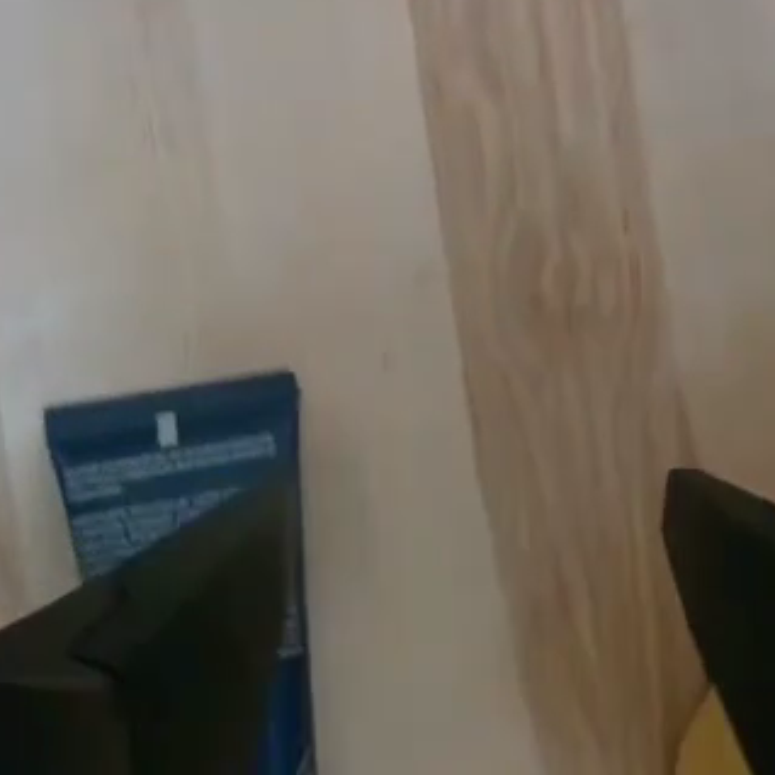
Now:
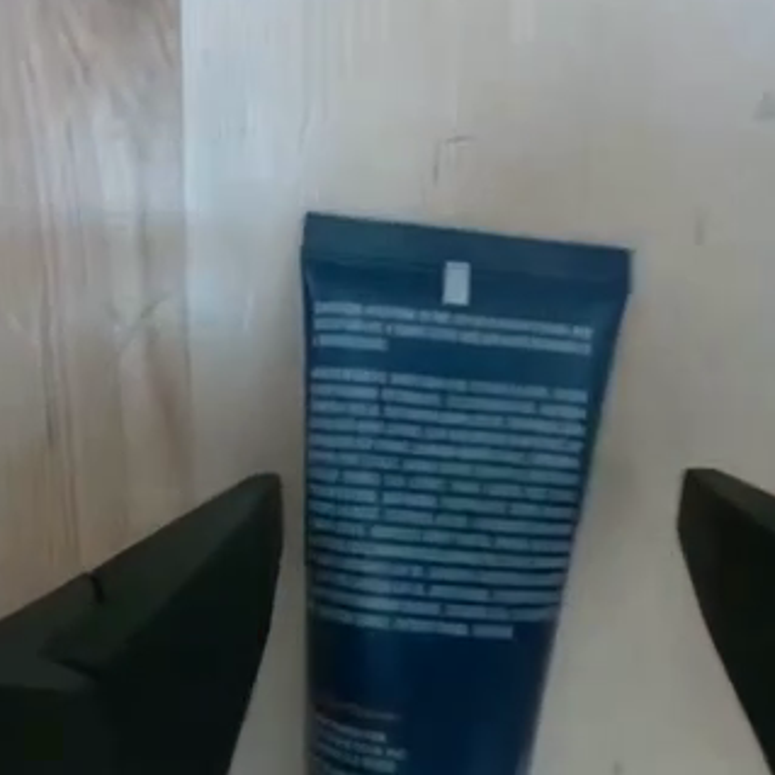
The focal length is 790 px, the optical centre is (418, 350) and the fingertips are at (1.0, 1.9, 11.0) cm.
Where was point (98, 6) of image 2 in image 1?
out of view
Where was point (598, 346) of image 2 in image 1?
[283, 445]
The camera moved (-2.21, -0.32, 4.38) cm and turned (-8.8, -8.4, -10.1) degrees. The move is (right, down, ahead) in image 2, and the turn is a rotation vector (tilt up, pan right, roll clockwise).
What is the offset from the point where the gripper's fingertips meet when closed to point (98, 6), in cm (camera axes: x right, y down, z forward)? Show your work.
Same point in image 1: out of view, so can't triangulate
Estimated depth ~ 10.6 cm
Right of the camera = (x - centre x) * depth / focal length = (98 - 418) * 10.6 / 790 = -4.3 cm
Down from the camera = (y - centre y) * depth / focal length = (6 - 350) * 10.6 / 790 = -4.6 cm
Offset = (right, down, depth) - fingertips = (-4.3, -4.6, 10.6) - (1.0, 1.9, 11.0) = (-5.3, -6.5, -0.4) cm
If I closed now, would that point be between the fingertips? no
